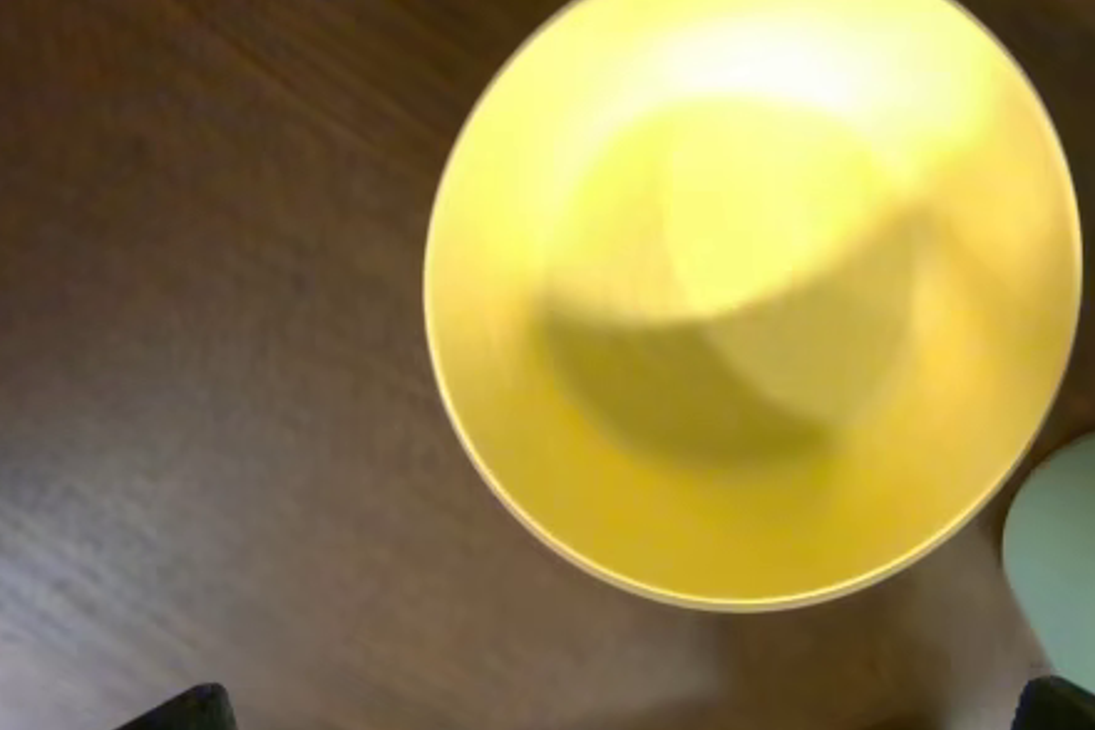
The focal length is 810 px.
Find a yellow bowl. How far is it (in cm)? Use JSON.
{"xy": [751, 266], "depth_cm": 19.3}
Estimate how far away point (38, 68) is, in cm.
18.7
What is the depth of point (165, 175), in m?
0.193
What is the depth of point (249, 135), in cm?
19.0
